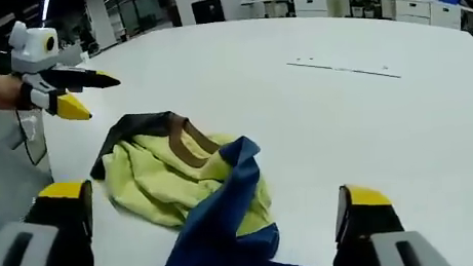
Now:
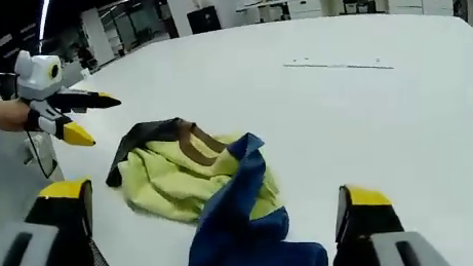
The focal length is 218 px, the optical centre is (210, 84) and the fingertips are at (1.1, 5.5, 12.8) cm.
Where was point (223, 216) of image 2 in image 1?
[208, 227]
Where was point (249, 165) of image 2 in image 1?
[242, 173]
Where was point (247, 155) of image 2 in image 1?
[241, 162]
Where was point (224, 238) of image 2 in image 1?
[207, 253]
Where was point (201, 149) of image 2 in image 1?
[192, 148]
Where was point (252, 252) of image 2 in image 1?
out of view
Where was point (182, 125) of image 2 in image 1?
[173, 120]
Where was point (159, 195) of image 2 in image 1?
[143, 195]
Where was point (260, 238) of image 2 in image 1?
[246, 256]
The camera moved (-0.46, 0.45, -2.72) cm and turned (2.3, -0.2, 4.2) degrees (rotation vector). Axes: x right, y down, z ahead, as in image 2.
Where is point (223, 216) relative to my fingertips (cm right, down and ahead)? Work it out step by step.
Same point in image 1: (208, 227)
Lens distortion: too large to triangulate
Estimated depth ≈ 16.6 cm
Right of the camera ≈ 1.1 cm
Down from the camera ≈ 11.6 cm
Offset = (right, down, depth) − fingertips = (1.1, 11.6, 16.6) − (1.1, 5.5, 12.8) = (0.0, 6.1, 3.8) cm
Between the fingers? no
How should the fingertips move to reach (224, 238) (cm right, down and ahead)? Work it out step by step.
Same point in image 1: (207, 253)
Lens distortion: too large to triangulate
Estimated depth ≈ 16.4 cm
Right of the camera ≈ 1.3 cm
Down from the camera ≈ 14.3 cm
Offset = (right, down, depth) − fingertips = (1.3, 14.3, 16.4) − (1.1, 5.5, 12.8) = (0.2, 8.8, 3.6) cm
Between the fingers? no
